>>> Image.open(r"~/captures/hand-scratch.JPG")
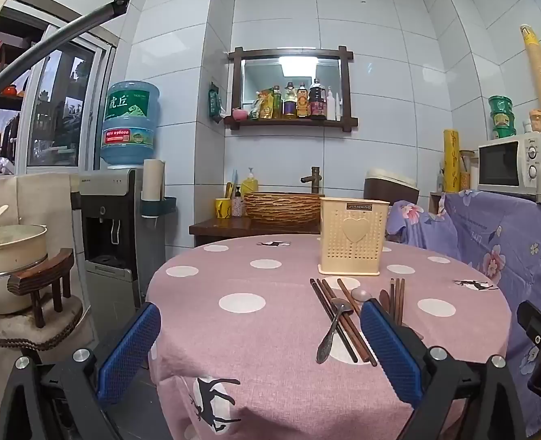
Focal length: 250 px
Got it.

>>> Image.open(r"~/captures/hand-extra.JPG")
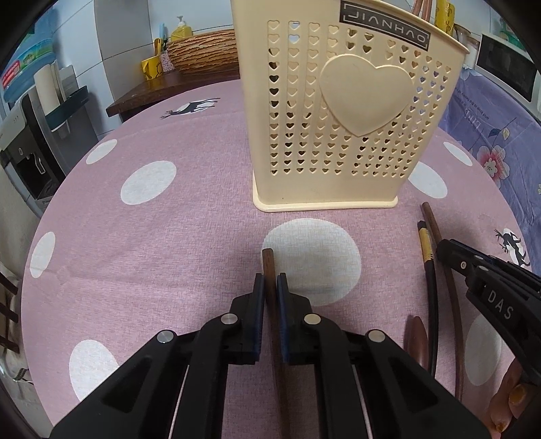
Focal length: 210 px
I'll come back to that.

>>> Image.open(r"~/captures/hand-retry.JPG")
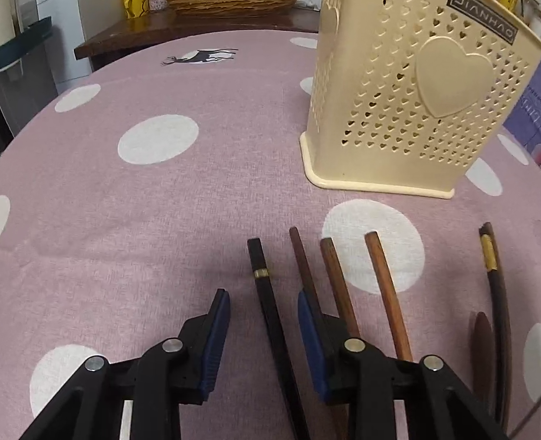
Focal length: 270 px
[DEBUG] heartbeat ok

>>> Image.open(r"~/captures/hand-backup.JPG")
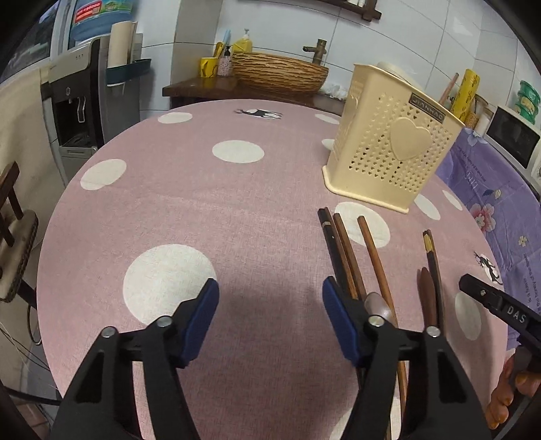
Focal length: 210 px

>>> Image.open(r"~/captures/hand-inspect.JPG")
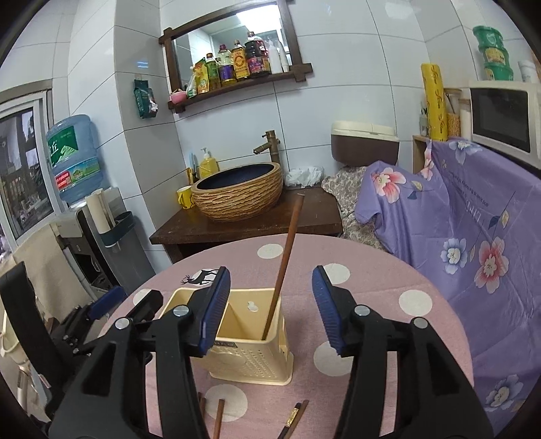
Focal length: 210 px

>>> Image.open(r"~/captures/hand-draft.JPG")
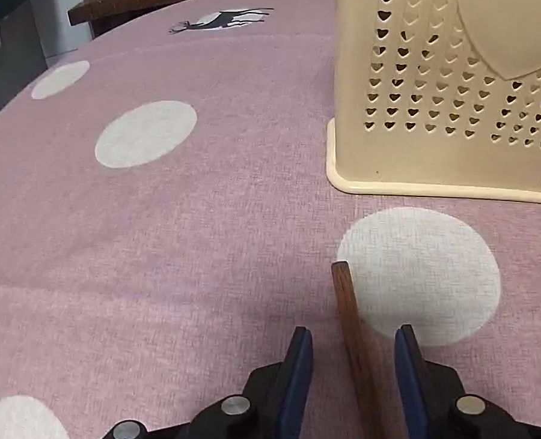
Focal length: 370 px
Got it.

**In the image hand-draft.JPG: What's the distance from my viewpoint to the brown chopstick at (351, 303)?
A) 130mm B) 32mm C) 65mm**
A) 130mm

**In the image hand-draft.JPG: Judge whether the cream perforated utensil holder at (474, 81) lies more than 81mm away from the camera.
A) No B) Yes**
B) Yes

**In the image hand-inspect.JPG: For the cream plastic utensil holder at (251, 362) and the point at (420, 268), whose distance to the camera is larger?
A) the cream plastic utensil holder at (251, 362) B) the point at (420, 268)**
B) the point at (420, 268)

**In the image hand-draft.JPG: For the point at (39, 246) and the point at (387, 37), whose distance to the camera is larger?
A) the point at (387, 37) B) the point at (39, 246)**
B) the point at (39, 246)

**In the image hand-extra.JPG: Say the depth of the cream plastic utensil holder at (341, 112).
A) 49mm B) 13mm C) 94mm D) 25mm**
C) 94mm

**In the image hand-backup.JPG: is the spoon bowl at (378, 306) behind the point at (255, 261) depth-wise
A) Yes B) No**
B) No

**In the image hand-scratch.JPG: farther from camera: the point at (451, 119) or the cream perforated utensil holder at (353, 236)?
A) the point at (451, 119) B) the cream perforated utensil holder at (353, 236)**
A) the point at (451, 119)

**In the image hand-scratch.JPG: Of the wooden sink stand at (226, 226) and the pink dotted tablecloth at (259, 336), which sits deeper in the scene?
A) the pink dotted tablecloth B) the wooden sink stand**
B) the wooden sink stand

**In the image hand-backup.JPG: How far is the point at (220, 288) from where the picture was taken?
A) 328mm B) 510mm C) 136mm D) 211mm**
C) 136mm

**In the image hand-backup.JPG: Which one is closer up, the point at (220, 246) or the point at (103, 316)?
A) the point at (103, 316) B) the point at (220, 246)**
A) the point at (103, 316)

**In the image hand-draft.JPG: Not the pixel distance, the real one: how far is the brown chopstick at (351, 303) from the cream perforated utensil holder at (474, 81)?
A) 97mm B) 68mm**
A) 97mm

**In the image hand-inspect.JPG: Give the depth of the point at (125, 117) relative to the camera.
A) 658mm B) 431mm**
A) 658mm

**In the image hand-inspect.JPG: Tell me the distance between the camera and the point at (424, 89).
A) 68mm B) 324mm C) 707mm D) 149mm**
C) 707mm

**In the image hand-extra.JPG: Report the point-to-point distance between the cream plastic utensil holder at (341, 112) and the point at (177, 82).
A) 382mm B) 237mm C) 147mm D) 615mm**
D) 615mm

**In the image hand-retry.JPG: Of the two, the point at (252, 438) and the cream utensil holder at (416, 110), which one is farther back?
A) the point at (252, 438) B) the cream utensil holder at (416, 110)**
B) the cream utensil holder at (416, 110)

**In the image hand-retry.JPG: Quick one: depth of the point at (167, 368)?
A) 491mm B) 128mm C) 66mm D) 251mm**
C) 66mm

